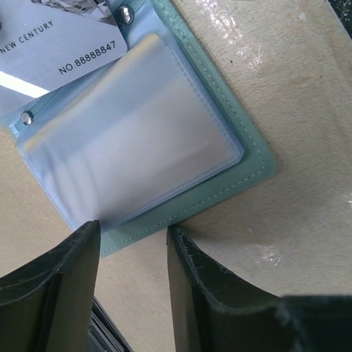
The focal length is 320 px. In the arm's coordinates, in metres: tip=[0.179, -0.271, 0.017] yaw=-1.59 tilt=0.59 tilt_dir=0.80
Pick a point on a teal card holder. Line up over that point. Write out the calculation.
Teal card holder: at (216, 192)
Going straight down, the gripper lands at: (137, 225)
Error right in the image ≈ 0.035 m
Error up in the image ≈ 0.026 m
Image right, in the arm's axes = (cos(yaw), sin(yaw)) = (cos(-1.59), sin(-1.59)) = (-0.019, -1.000)
Image up, in the arm's axes = (-sin(yaw), cos(yaw)) = (1.000, -0.019)
Move = error right × image right + error up × image up = 0.035 × (-0.019, -1.000) + 0.026 × (1.000, -0.019) = (0.025, -0.035) m
Goal = tip + move = (0.179, -0.271) + (0.025, -0.035) = (0.204, -0.306) m
Length of the move = √(0.025² + (-0.035)²) = 0.043 m
Already lined up (within 0.02 m)? 0.043 ≥ 0.02, so no
